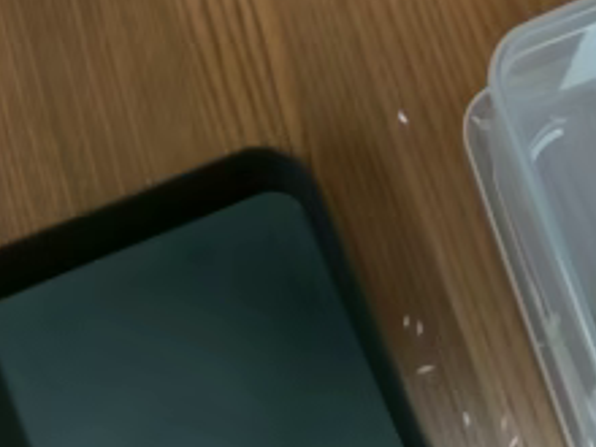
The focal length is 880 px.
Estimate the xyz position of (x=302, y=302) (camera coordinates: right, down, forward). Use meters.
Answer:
(0.003, 0.036, 0.399)

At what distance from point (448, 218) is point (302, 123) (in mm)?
81

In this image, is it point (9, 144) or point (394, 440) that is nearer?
point (394, 440)

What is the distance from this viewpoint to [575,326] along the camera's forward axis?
31.5 cm

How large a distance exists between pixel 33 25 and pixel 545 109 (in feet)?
0.785

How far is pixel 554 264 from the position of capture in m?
0.308

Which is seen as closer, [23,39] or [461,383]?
[461,383]

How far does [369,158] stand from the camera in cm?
41.0

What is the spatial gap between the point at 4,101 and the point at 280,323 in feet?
0.533

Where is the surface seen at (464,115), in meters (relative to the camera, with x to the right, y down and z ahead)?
(0.079, -0.051, 0.410)

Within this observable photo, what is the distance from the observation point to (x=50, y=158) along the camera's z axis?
1.391ft

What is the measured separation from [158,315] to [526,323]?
0.165 meters

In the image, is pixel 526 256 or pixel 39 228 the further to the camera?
pixel 39 228

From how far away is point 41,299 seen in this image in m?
0.411

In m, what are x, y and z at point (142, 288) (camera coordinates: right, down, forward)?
(-0.067, 0.030, 0.407)

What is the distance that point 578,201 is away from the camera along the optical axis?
39.3cm

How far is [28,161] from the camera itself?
1.393 feet

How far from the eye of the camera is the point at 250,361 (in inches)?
15.62

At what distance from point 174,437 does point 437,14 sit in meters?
0.229

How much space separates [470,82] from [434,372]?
137mm

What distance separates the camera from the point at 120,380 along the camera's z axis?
1.317 ft
